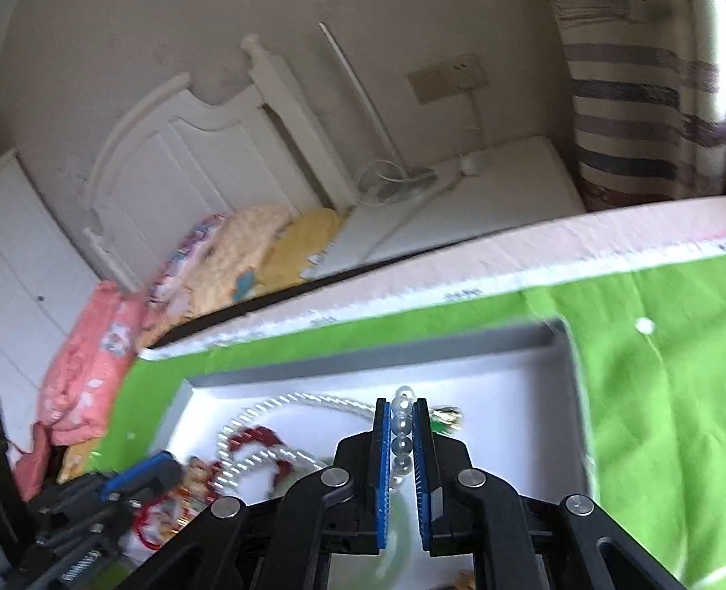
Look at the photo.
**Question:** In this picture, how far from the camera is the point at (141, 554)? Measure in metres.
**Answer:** about 0.168 m

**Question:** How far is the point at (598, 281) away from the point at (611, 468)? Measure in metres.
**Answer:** about 0.113 m

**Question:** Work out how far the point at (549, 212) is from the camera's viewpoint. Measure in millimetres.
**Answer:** about 478 mm

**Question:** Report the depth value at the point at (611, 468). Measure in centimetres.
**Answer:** about 9.8 cm

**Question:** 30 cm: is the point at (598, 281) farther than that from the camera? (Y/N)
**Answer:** N

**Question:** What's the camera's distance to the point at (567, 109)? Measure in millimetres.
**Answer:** about 636 mm

